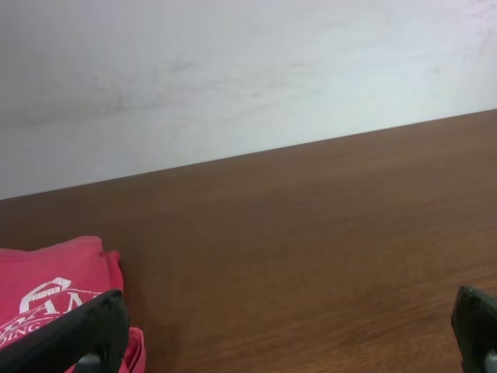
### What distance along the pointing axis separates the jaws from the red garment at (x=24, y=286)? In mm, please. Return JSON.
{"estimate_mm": 158}

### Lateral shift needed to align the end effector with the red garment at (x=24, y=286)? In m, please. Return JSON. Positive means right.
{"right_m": -0.242}

